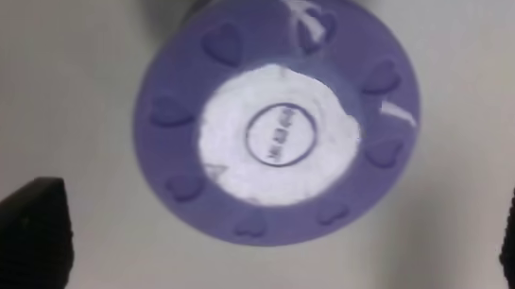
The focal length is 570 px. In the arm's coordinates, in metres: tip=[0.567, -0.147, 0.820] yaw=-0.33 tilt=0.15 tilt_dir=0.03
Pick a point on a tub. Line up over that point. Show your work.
Tub: at (278, 135)
Going straight down, the gripper lands at: (276, 162)
Gap right in the picture ≈ 0.001 m
Gap up in the picture ≈ 0.008 m
Picture right, in the arm's axes = (cos(yaw), sin(yaw)) = (cos(-0.33), sin(-0.33)) = (0.946, -0.324)
Picture up, in the arm's axes = (-sin(yaw), cos(yaw)) = (0.324, 0.946)
Move = gap right × picture right + gap up × picture up = 0.001 × (0.946, -0.324) + 0.008 × (0.324, 0.946) = (0.004, 0.007) m
New position = tip + move = (0.567, -0.147) + (0.004, 0.007) = (0.571, -0.140) m
Length of the move = √(0.004² + 0.007²) = 0.008 m
Lined up already (within 0.02 m)? 0.008 < 0.02, so yes
